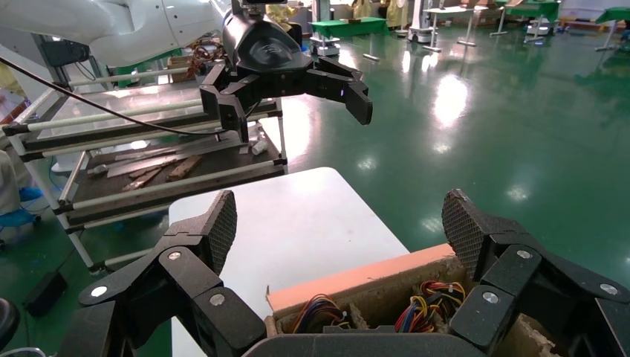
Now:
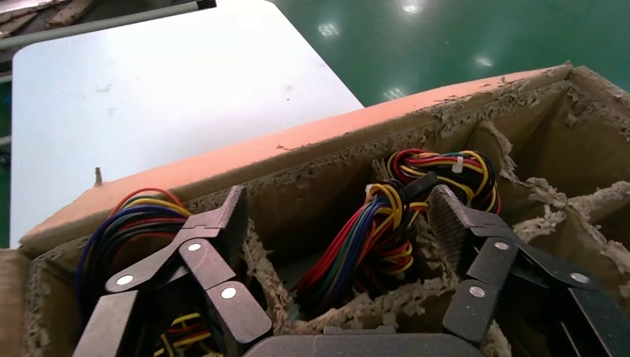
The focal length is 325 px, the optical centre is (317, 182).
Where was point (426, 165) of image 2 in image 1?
[437, 288]
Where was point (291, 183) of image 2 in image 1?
[375, 295]
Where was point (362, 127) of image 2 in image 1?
[407, 269]
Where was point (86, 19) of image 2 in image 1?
[194, 172]
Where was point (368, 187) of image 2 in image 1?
[411, 297]
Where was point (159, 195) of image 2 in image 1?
[324, 297]
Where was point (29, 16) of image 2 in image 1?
[156, 171]
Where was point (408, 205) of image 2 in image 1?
[429, 306]
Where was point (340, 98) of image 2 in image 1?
[387, 241]
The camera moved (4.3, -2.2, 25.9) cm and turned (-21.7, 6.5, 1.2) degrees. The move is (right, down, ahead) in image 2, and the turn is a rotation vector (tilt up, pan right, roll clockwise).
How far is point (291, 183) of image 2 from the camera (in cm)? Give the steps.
Match in image 1: (375, 295)
Lens distortion: small
Without the rotation = (375, 295) rotated by (21.7, -6.5, -1.2) degrees = (336, 166)
Parallax in x = 336 - 291 = 45 px
Pixels from centre = 336 - 317 = 19 px
Depth = (focal length * move right - pixels from centre * move ahead) / parallax = (325 * 4.3 - 19 * 25.9) / 45 = (1397.5 - 492.1) / 45 = 905.4 / 45 = 20.1 cm
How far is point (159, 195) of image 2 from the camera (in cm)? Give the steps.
Match in image 1: (324, 297)
Lens distortion: small
Without the rotation = (324, 297) rotated by (21.7, -6.5, -1.2) degrees = (288, 170)
Parallax in x = 288 - 159 = 129 px
Pixels from centre = 288 - 317 = -29 px
Depth = (focal length * move right - pixels from centre * move ahead) / parallax = (325 * 4.3 - (-29) * 25.9) / 129 = (1397.5 - (-751.1)) / 129 = 2148.6 / 129 = 16.7 cm
